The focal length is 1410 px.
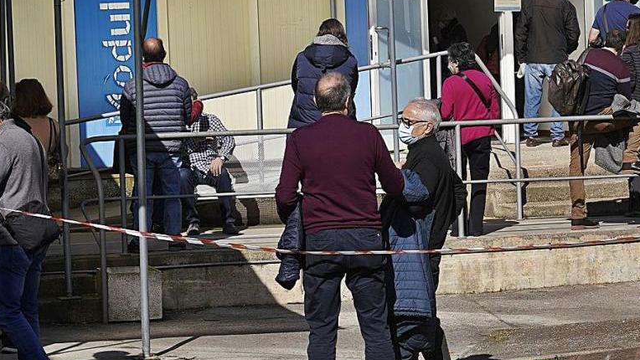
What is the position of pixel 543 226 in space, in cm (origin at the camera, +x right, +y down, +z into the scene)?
(196, 41, 1230)

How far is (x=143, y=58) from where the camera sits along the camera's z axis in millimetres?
11504

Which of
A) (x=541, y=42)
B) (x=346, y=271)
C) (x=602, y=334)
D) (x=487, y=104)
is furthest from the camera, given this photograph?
(x=541, y=42)

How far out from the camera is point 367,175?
743 centimetres

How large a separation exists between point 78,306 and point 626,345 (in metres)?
4.17

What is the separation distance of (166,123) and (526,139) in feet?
14.7

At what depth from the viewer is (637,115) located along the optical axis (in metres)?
12.0

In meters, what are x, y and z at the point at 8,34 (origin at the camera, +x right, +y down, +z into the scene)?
(-2.65, -1.24, 12.11)

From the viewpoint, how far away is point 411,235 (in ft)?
25.5

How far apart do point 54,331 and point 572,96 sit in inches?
187

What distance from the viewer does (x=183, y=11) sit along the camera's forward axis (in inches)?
596

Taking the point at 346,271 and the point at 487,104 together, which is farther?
the point at 487,104

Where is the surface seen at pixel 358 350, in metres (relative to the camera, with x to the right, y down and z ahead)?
(0.27, 1.20, 9.93)

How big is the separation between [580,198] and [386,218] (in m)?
4.68

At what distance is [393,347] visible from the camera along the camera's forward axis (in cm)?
768

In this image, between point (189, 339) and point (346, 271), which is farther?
point (189, 339)

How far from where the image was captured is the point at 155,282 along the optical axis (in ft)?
35.8

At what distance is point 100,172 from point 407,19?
367 centimetres

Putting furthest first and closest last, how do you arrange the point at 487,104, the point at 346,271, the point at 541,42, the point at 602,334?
the point at 541,42 → the point at 487,104 → the point at 602,334 → the point at 346,271

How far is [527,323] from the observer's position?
10504 millimetres

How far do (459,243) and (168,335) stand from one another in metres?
2.57

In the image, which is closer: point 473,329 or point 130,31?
point 473,329

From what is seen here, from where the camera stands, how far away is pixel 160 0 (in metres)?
15.1
